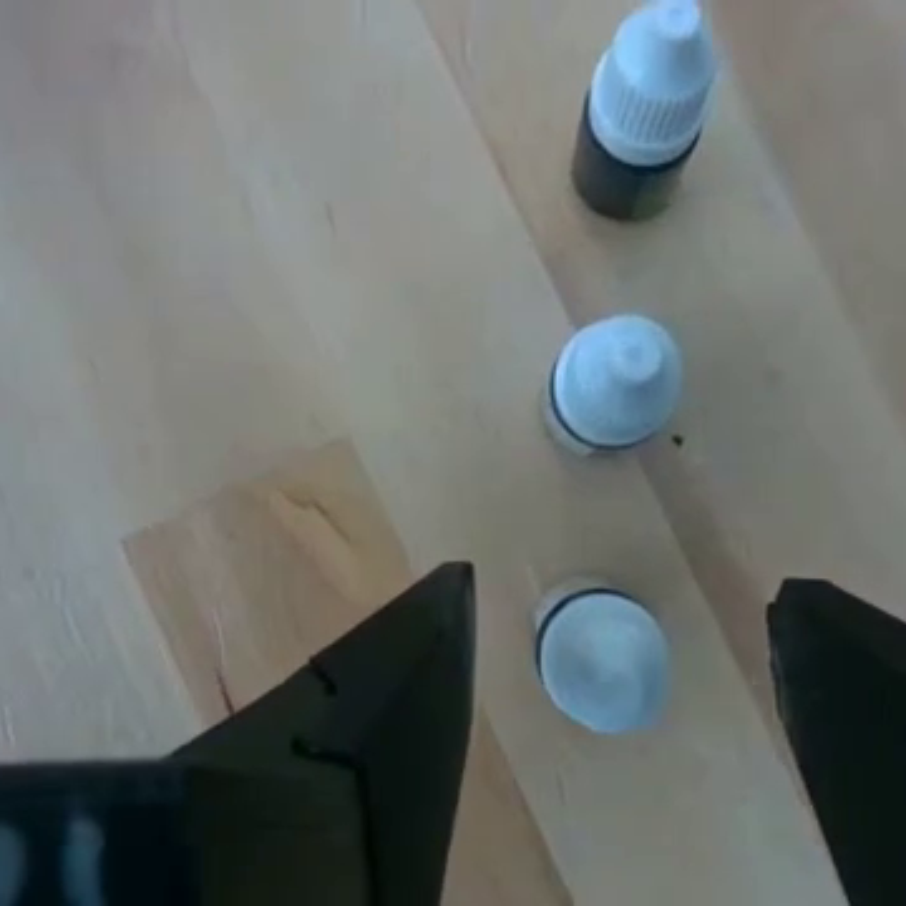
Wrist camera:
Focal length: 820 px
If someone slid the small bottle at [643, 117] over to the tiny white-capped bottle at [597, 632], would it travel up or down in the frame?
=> down
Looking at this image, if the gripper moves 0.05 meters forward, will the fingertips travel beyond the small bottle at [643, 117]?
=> yes
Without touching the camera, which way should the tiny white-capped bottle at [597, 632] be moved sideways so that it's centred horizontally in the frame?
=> left
